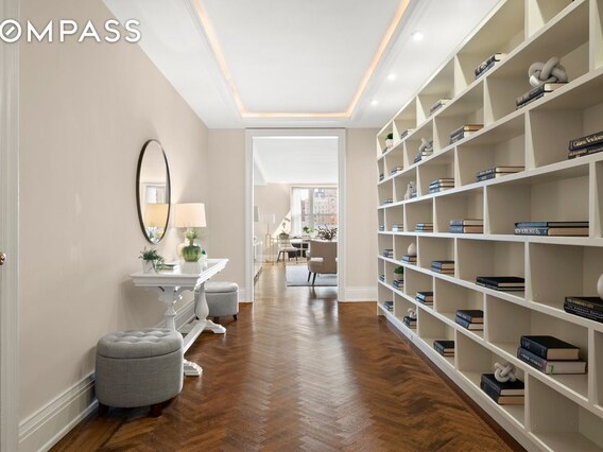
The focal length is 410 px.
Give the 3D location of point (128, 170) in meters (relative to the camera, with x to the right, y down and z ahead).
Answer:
(-1.39, -0.45, 3.23)

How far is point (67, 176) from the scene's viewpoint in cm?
235

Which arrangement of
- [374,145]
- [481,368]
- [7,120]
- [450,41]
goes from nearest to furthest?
[7,120] < [481,368] < [450,41] < [374,145]

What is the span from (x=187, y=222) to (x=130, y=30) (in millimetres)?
1830

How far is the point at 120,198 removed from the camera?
10.1 feet

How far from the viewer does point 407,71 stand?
4.13 meters

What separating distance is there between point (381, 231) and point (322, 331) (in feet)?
4.87

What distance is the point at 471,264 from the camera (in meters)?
2.92

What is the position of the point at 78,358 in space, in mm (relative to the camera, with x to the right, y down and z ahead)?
(-1376, 813, 2469)

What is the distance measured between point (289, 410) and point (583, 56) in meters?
2.58

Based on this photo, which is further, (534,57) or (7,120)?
(534,57)

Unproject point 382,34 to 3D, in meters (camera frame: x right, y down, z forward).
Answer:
(0.71, -1.68, 3.57)

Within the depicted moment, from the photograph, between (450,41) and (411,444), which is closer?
(411,444)

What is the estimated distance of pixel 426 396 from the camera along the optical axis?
2.83m

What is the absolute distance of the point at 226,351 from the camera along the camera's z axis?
3.81 metres

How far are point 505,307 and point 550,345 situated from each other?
0.44m

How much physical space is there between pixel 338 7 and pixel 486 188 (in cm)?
179

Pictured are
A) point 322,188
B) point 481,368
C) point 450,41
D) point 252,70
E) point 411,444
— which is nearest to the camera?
point 411,444

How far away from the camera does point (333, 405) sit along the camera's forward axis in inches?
105

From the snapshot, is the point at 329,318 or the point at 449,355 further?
the point at 329,318

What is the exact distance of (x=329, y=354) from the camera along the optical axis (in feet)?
12.2

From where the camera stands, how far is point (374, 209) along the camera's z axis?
6.22 metres

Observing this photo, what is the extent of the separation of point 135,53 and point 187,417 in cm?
283
